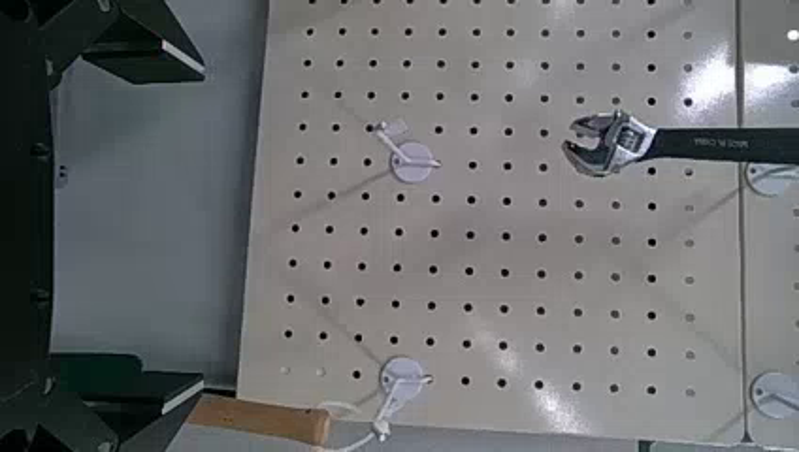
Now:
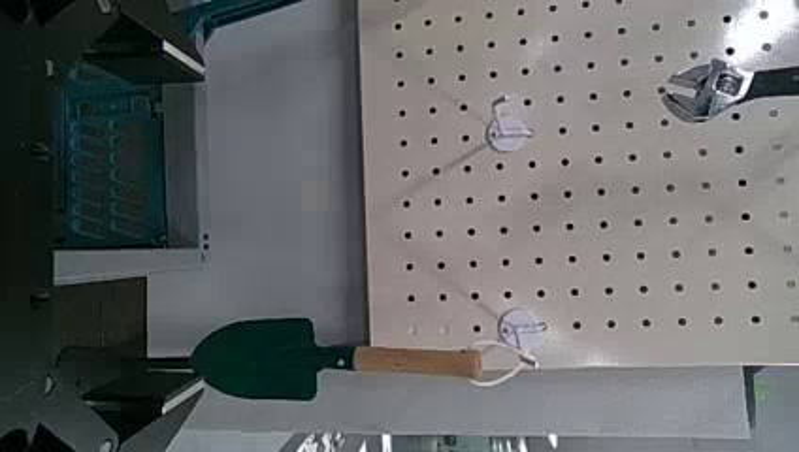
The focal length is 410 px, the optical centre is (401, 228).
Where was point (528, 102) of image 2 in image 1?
[439, 130]
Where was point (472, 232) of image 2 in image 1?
[362, 267]
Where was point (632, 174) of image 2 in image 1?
[540, 220]
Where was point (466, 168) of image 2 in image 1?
[364, 195]
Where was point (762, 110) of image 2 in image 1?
[677, 167]
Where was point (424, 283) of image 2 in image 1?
[305, 318]
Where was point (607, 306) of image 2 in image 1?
[500, 362]
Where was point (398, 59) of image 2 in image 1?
[305, 67]
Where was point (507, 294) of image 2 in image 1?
[394, 339]
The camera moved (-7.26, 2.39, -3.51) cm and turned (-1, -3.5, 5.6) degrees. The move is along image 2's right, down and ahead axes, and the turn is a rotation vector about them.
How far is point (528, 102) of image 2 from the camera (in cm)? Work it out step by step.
Same point in image 1: (439, 130)
Lens distortion: small
With the camera's turn undone = (439, 130) rotated by (1, 3.5, -5.6) degrees = (454, 117)
Disparity in x = 454 − 528 = -74 px
Pixels from centre = 454 − 401 = 53 px
Depth = (focal length × move right − pixels from centre × move ahead) ÷ disparity = (410 × (-7.26) − 53 × (-3.51)) ÷ (-74) = (-2976.6 − (-186.03)) ÷ (-74) = -2790.57 ÷ (-74) = 37.7 cm
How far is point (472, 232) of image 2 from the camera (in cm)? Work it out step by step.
Same point in image 1: (362, 267)
Lens distortion: small
With the camera's turn undone = (362, 267) rotated by (1, 3.5, -5.6) degrees = (391, 262)
Disparity in x = 391 − 472 = -81 px
Pixels from centre = 391 − 401 = -10 px
Depth = (focal length × move right − pixels from centre × move ahead) ÷ disparity = (410 × (-7.26) − (-10) × (-3.51)) ÷ (-81) = (-2976.6 − 35.1) ÷ (-81) = -3011.7 ÷ (-81) = 37.2 cm
